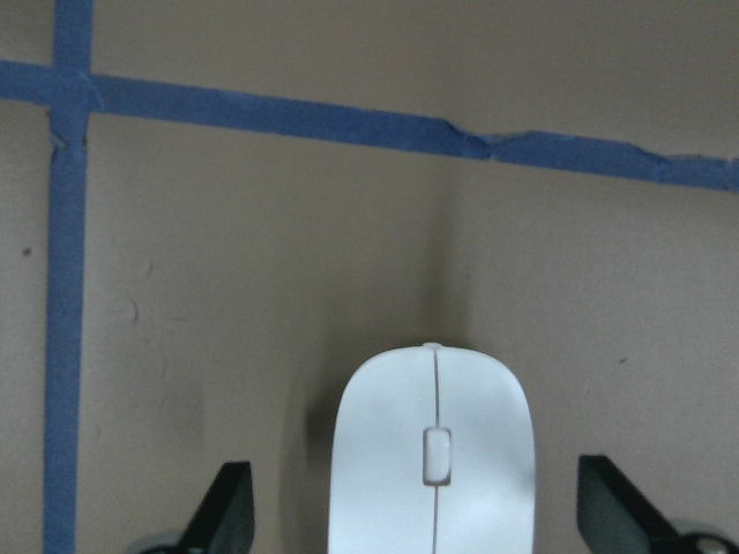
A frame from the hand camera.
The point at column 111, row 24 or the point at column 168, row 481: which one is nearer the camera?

the point at column 111, row 24

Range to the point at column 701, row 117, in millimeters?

roughly 156 mm

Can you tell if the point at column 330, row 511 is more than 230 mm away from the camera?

no

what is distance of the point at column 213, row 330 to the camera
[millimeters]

roughly 161 mm

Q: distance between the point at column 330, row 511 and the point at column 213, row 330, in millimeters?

roughly 62 mm

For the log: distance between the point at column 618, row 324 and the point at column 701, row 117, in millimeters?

roughly 65 mm

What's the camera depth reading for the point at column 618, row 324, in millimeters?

roughly 166 mm

